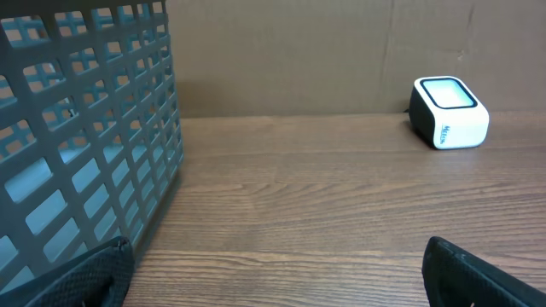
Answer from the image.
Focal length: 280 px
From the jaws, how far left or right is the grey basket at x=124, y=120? Left 12.4 cm
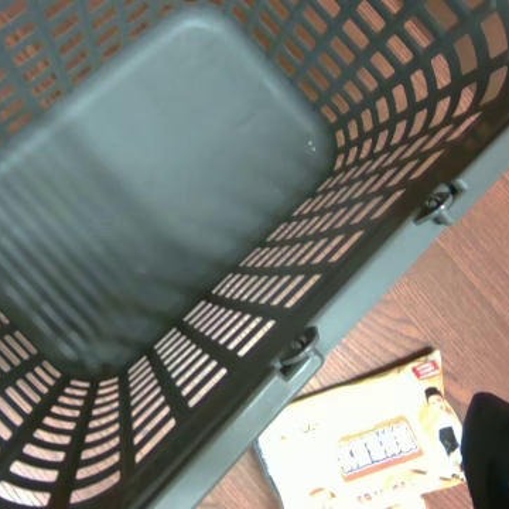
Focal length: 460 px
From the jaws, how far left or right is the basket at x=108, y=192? Left 10.4 cm
